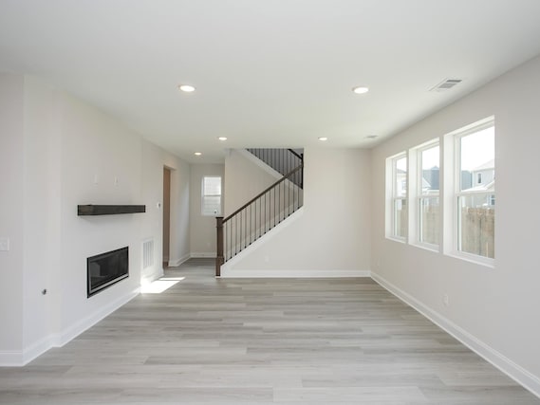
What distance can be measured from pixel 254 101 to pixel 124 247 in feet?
9.50

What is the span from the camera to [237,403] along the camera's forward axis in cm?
236

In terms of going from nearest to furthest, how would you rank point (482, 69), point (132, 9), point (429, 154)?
point (132, 9) < point (482, 69) < point (429, 154)

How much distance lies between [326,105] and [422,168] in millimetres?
2012

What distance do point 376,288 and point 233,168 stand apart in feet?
13.9

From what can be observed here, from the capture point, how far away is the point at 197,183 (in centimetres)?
916

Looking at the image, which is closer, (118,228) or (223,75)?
(223,75)

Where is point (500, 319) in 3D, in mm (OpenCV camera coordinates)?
(2081, 1052, 2785)

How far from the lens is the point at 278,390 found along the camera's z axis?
252cm

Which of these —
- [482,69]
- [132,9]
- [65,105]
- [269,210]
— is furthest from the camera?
[269,210]

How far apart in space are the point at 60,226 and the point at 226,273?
145 inches

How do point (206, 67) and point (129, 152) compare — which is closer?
point (206, 67)

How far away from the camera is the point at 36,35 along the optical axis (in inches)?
90.4

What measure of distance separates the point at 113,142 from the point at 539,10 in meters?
4.57

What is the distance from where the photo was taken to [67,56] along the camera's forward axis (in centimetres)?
260

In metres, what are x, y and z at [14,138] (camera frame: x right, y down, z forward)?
(-2.35, -0.60, 3.00)

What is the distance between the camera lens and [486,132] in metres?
3.21

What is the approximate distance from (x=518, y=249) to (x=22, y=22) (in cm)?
407

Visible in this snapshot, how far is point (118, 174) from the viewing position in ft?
14.8

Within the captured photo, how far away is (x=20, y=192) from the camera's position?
3.00 metres

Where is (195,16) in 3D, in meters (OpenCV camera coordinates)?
(-0.47, -1.18, 2.02)

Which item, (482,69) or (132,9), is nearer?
(132,9)

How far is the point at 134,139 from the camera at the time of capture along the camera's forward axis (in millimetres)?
5100
